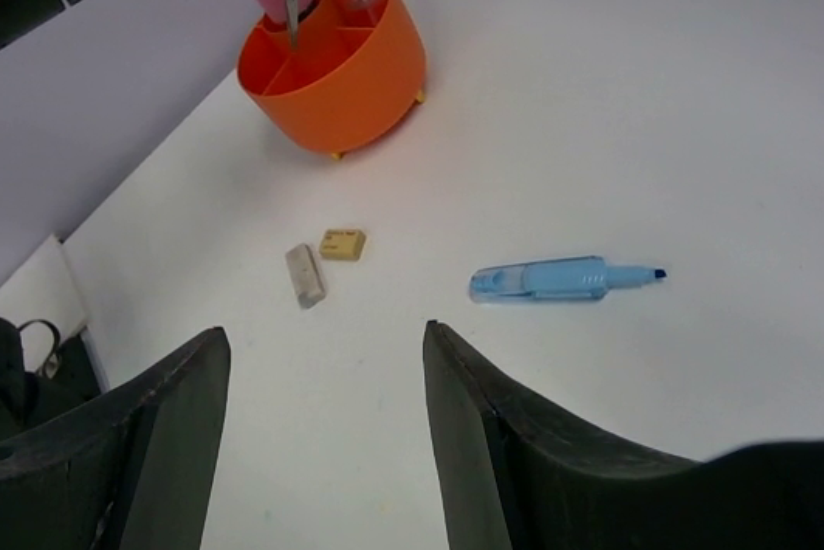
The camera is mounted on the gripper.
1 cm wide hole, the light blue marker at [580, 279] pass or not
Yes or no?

no

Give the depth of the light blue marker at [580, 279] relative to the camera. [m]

0.361 m

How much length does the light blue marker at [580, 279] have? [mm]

114 mm

